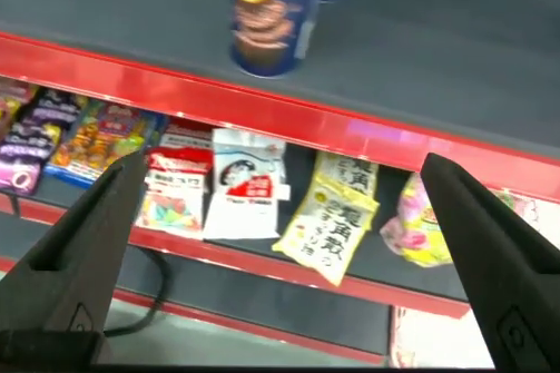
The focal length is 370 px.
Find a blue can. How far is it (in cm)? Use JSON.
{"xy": [275, 0], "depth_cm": 25.2}
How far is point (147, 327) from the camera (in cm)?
104.7
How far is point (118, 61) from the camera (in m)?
0.313
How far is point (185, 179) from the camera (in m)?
0.682
